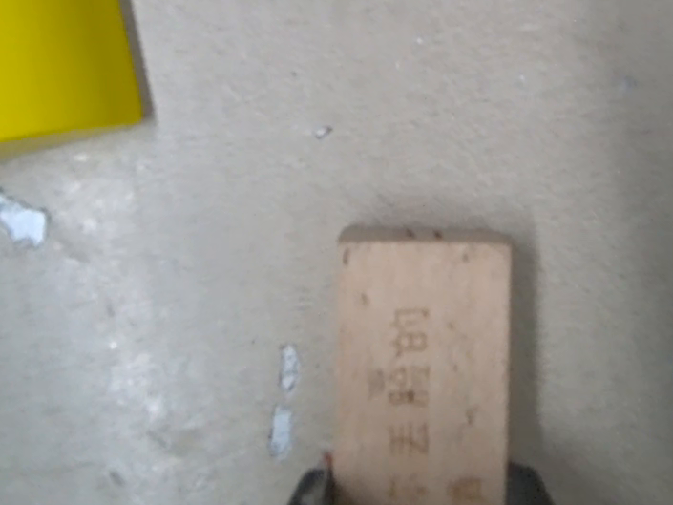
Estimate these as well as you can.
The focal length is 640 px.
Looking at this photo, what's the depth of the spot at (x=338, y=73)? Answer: 10.1 cm.
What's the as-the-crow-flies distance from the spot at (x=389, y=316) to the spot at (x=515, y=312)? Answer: 2.6 cm.
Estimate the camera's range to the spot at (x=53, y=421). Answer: 11.3 cm.
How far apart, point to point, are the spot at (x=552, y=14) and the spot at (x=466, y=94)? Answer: 1.9 cm.
